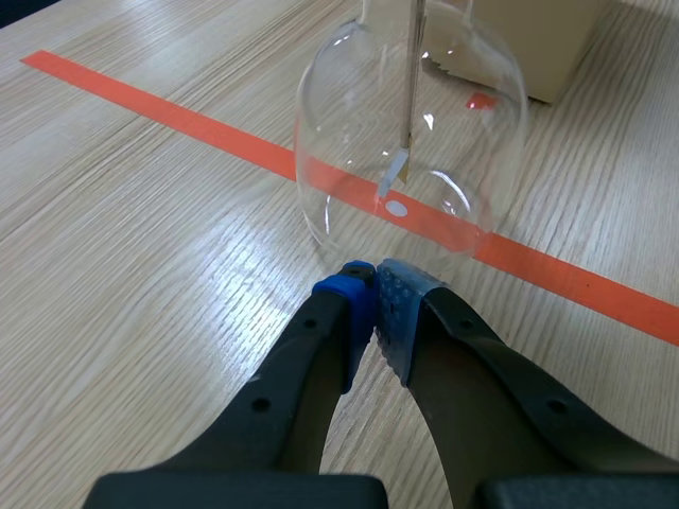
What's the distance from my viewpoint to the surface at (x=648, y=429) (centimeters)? Its depth is about 15.3 centimeters.
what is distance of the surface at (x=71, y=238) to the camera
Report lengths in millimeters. 209 millimeters or so.
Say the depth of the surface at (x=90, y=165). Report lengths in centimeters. About 23.9 centimeters from the camera.
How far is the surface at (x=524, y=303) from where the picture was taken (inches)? Estimated at 7.2 inches.
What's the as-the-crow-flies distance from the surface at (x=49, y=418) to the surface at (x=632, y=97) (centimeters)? Straight line: 36.3 centimeters.
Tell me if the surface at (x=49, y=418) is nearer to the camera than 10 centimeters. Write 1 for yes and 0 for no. 0
